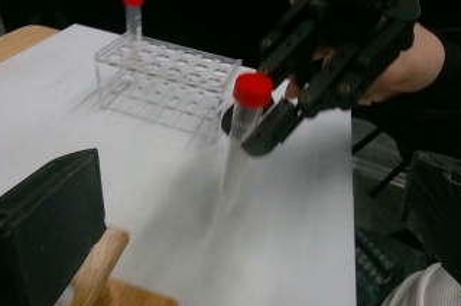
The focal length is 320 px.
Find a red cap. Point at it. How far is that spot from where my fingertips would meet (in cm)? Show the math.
Where the fingertips would meet: pixel (249, 171), depth ≈ 11.4 cm
Red cap: pixel (253, 88), depth ≈ 17.1 cm
Forward = object depth - fingertip depth = 17.1 - 11.4 = 5.7 cm
Right of the fingertips ≈ 0.7 cm
Down from the fingertips ≈ -4.1 cm
Distance = √(forward² + right² + down²) = √(5.7² + 0.7² + (-4.1)²) = 7.1 cm
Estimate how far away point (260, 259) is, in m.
0.270
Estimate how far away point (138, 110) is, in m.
0.399
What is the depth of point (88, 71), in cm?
45.8
